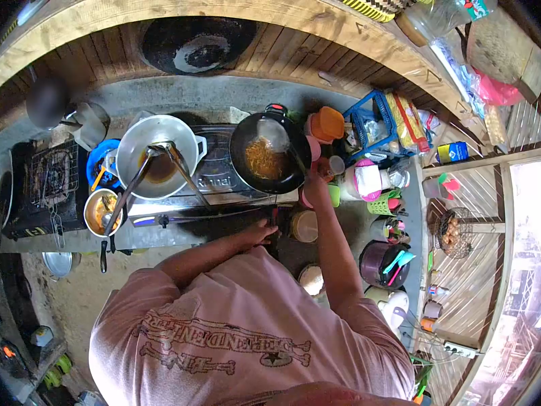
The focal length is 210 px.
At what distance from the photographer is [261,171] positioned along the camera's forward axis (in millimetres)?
816

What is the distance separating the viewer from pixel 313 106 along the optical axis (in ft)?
3.035

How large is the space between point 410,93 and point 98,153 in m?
1.398

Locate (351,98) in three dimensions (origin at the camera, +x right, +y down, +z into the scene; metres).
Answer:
(0.392, -0.507, 0.859)

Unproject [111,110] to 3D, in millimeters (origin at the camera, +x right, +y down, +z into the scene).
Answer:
(-702, -417, 646)

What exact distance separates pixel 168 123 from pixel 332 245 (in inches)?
26.11

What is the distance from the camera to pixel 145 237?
2.496 feet

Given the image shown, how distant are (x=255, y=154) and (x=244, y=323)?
0.662m

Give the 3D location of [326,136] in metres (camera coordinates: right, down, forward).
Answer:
(0.267, -0.320, 0.930)

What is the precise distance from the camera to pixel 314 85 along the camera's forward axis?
756 millimetres

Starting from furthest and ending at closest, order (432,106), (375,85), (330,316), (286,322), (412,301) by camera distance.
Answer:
(412,301) > (432,106) > (375,85) > (330,316) > (286,322)

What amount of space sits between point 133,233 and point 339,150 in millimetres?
1123

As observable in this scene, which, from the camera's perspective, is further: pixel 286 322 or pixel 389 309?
pixel 389 309

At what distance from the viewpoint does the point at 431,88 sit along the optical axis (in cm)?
27.2

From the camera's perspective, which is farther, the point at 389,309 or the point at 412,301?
the point at 412,301

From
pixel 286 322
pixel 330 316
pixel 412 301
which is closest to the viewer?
pixel 286 322

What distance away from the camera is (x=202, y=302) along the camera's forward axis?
250 mm

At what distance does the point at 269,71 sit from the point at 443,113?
929 millimetres

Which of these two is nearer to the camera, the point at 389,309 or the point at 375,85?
the point at 375,85

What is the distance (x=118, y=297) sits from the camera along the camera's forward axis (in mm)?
225

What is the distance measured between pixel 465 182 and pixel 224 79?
129.3 cm

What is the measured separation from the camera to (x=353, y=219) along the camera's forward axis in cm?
114.3

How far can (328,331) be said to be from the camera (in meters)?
0.254
